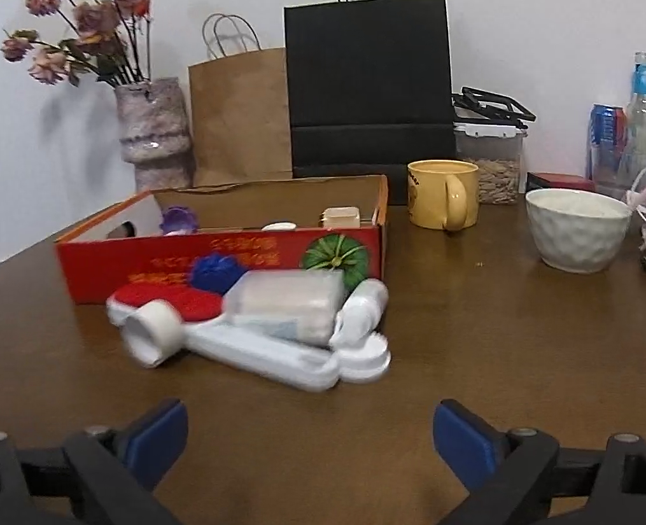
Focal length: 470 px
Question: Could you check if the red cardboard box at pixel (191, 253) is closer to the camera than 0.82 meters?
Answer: Yes

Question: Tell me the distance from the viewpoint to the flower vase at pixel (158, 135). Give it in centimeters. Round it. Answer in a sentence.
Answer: The depth of the flower vase at pixel (158, 135) is 79 centimeters.

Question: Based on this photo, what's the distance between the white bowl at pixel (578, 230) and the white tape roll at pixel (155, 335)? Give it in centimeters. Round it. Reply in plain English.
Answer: Straight-line distance, the white bowl at pixel (578, 230) to the white tape roll at pixel (155, 335): 39 centimeters.

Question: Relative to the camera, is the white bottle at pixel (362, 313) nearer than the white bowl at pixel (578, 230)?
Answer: Yes

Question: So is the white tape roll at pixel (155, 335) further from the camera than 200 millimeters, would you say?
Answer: Yes

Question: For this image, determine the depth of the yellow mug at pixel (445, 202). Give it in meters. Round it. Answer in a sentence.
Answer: The estimated depth of the yellow mug at pixel (445, 202) from the camera is 0.58 meters.

